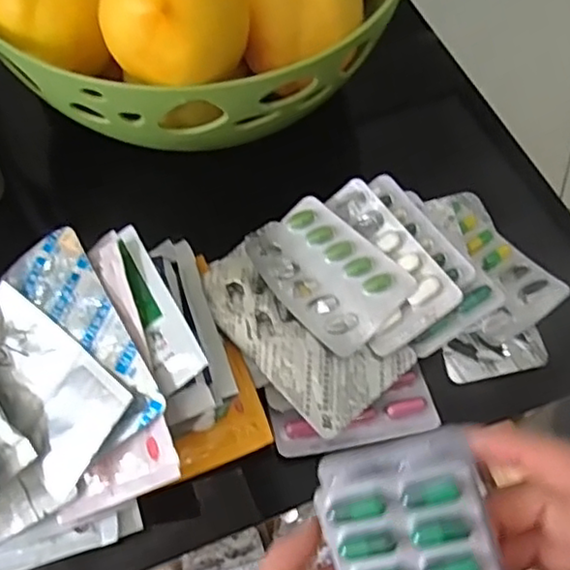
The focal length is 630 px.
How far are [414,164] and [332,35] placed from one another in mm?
466

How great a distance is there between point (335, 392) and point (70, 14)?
0.753 feet

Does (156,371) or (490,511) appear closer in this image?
(490,511)

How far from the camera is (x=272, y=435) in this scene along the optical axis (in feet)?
1.008

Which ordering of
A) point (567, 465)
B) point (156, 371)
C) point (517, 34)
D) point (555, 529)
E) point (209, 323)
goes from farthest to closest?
1. point (517, 34)
2. point (209, 323)
3. point (156, 371)
4. point (555, 529)
5. point (567, 465)

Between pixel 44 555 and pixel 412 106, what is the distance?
2.052 feet

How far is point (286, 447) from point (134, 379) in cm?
8.6

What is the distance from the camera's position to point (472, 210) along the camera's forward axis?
376 mm

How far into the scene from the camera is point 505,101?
3.142 ft

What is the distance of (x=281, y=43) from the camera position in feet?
1.043

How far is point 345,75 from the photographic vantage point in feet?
1.143

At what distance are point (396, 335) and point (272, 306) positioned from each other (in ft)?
0.211

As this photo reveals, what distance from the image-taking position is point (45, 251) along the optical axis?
30.8cm

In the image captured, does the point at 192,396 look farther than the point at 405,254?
No

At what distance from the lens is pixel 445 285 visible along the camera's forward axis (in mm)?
318

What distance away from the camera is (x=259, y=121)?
0.329 meters

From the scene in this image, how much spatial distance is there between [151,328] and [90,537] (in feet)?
0.330

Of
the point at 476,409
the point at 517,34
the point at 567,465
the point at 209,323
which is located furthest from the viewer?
the point at 517,34

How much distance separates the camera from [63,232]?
30.9 centimetres

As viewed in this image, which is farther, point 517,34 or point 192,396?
point 517,34

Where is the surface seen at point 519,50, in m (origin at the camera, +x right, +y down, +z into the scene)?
(0.353, -0.353, 0.975)

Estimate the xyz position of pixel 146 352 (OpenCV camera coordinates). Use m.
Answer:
(-0.062, 0.031, 0.282)

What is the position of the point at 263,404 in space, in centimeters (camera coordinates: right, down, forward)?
(-1.1, 6.0, 31.6)
